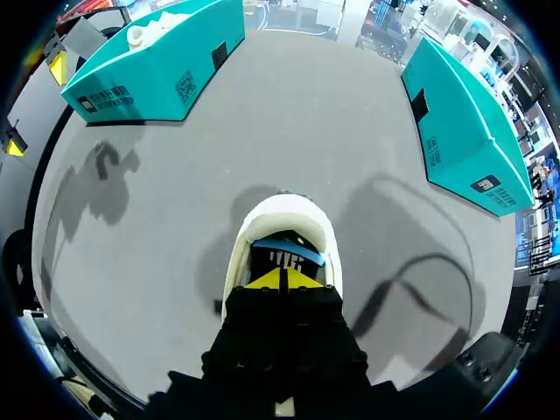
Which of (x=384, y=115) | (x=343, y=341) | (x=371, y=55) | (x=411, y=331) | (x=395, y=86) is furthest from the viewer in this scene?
(x=371, y=55)

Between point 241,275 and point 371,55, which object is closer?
point 241,275

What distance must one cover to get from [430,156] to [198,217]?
35.4 centimetres

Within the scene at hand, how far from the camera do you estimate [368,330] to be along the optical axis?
17.5cm

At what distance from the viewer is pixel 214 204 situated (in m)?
0.208

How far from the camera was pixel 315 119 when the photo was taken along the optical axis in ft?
0.815

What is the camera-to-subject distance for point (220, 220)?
0.667ft

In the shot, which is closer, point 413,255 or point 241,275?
point 241,275

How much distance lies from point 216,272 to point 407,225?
0.251 metres

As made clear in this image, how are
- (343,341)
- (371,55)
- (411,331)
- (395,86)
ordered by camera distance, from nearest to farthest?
(343,341)
(411,331)
(395,86)
(371,55)

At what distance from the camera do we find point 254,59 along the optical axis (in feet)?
0.937

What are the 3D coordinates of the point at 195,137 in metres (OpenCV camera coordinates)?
(-0.125, -0.090, 0.230)

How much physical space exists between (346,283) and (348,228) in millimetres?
65

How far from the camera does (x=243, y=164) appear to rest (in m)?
0.223

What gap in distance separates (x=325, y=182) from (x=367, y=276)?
5.00 inches

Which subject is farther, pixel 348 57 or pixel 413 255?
pixel 348 57

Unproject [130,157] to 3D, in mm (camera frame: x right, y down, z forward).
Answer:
(-247, -72, 218)

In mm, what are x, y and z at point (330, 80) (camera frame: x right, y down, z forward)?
(83, -218, 277)

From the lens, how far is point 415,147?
252mm

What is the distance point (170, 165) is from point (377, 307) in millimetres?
331

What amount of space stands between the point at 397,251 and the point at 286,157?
0.628ft

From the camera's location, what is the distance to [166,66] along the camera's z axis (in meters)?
0.146

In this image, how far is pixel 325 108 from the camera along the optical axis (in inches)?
10.07
